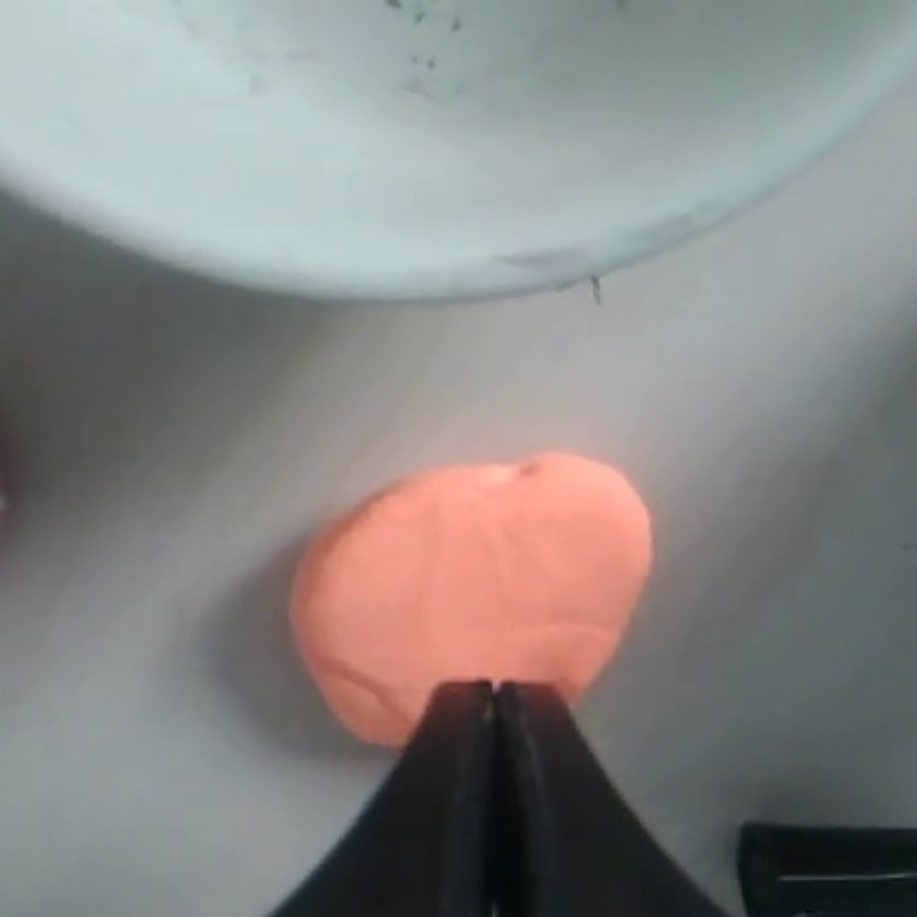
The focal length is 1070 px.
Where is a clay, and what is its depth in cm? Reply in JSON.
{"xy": [486, 570], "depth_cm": 14.7}
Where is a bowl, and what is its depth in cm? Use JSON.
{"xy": [327, 147], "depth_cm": 11.7}
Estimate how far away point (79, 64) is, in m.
0.106
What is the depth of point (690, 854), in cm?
18.0
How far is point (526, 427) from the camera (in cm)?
15.9
